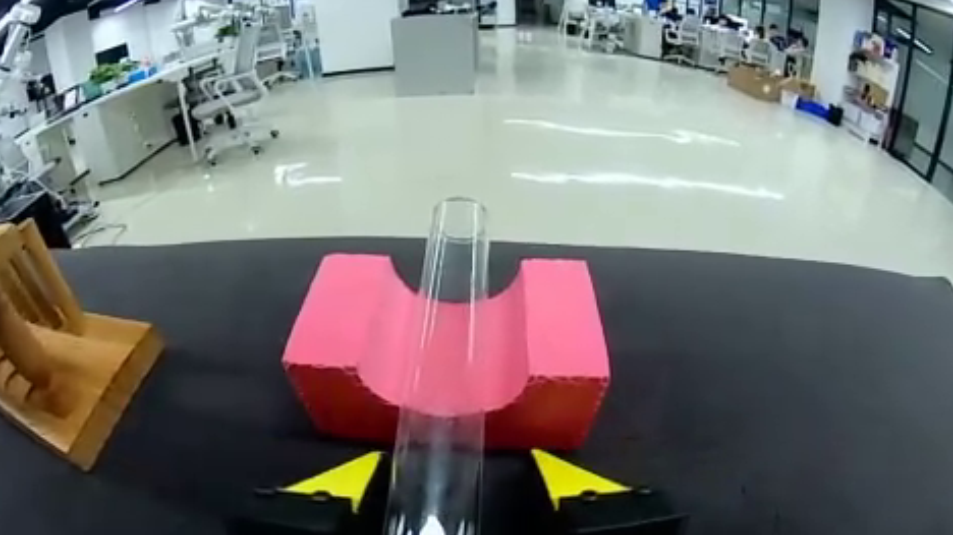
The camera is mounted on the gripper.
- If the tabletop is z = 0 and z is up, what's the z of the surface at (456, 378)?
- 0.029 metres
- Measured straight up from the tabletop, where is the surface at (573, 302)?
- 0.037 metres
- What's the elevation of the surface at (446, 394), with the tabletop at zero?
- 0.029 metres
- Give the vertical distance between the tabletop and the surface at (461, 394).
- 0.029 metres
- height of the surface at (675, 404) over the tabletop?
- 0.000 metres
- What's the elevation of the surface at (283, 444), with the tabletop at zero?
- 0.000 metres
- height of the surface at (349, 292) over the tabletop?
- 0.038 metres
